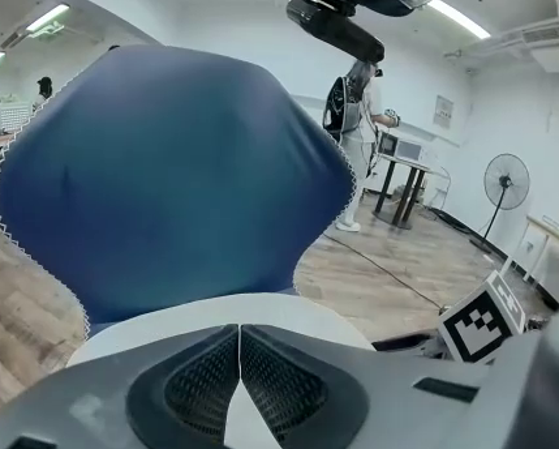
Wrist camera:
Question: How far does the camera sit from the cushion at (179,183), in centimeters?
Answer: 20.0 cm

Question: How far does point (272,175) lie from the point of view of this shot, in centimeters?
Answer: 27.2 cm

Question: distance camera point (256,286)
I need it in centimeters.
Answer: 32.2 cm

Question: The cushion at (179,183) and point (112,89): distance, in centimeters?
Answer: 13.2 cm

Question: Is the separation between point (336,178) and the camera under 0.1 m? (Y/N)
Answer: N

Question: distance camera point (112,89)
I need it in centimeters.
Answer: 13.8 cm

